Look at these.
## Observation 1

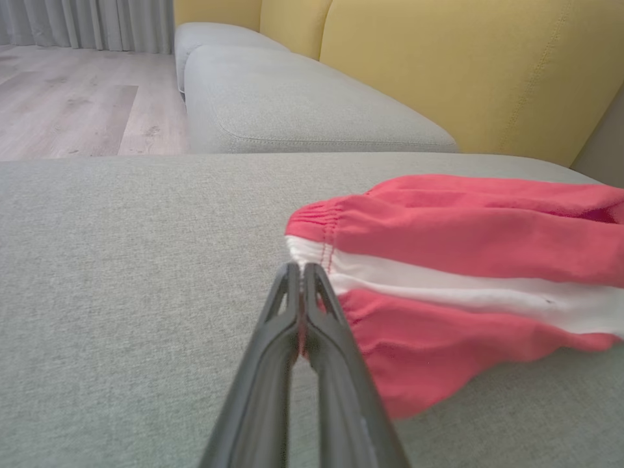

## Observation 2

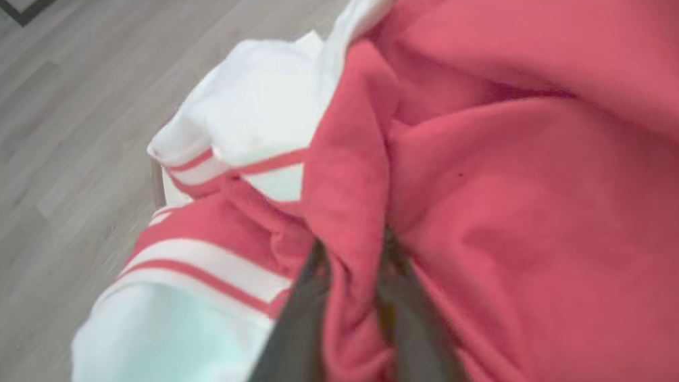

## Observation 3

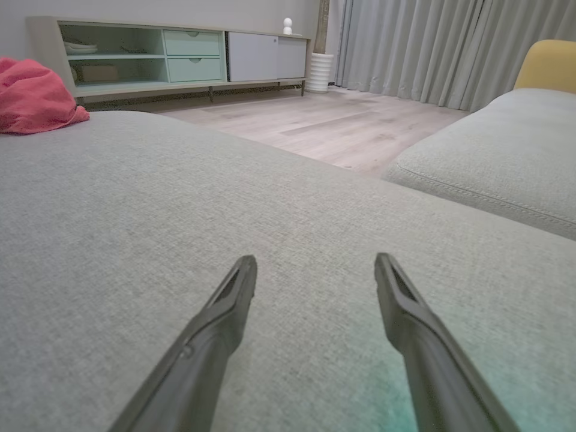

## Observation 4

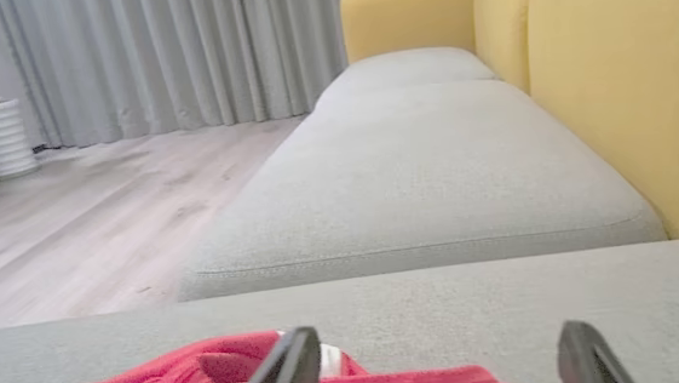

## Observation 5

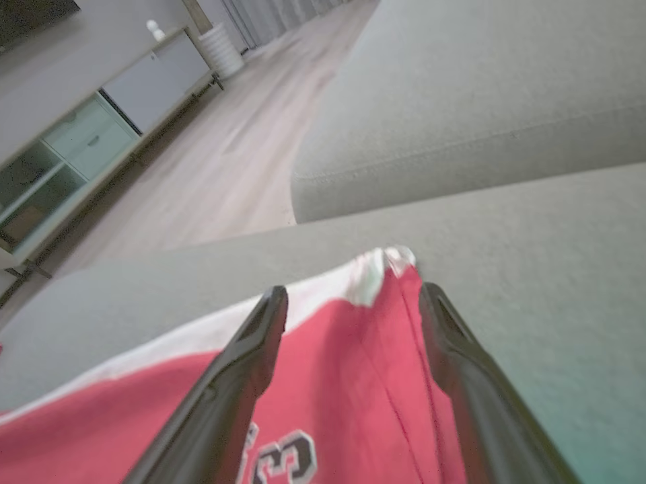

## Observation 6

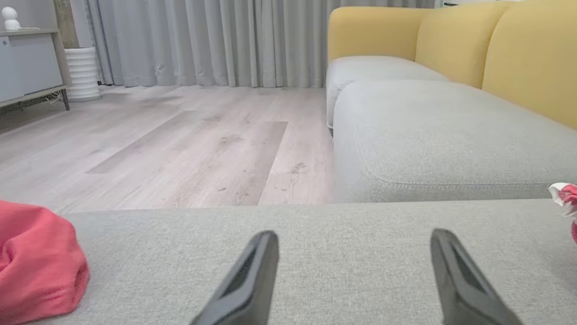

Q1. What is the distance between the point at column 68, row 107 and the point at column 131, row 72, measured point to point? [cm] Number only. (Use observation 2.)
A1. 21.5

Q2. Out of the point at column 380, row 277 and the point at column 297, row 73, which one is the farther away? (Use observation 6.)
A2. point at column 297, row 73

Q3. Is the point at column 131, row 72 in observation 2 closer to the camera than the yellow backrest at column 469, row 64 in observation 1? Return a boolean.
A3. false

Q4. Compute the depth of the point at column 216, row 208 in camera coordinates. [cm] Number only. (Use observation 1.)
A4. 25.7

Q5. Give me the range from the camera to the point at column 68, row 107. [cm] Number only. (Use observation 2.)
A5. 101.2

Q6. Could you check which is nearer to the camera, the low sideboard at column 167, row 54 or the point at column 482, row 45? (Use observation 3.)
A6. low sideboard at column 167, row 54

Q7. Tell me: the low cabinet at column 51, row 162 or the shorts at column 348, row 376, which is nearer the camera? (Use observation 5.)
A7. shorts

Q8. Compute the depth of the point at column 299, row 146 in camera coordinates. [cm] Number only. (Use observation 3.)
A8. 159.4

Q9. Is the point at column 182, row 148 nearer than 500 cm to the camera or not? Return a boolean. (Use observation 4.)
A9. true

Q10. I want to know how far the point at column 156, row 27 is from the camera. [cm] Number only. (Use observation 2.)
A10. 113.2

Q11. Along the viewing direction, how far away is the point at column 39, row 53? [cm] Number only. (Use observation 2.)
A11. 128.1

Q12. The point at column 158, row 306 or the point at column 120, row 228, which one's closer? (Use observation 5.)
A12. point at column 158, row 306

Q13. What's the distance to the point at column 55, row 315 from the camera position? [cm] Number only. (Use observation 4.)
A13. 149.3

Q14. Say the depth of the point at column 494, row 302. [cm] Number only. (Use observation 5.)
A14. 15.3

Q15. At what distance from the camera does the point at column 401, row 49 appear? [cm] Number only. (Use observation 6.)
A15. 268.3

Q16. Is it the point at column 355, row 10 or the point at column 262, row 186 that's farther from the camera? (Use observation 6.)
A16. point at column 355, row 10

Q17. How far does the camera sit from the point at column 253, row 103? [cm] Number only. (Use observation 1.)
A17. 65.0

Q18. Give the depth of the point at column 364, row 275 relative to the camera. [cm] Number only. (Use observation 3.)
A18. 13.8

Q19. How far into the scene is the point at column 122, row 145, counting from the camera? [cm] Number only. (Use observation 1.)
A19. 122.3

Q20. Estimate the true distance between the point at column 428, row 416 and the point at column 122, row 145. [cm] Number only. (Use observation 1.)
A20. 140.6

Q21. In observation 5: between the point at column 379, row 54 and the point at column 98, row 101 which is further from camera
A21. point at column 98, row 101

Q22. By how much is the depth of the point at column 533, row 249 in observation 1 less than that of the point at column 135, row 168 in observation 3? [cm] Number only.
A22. 7.2

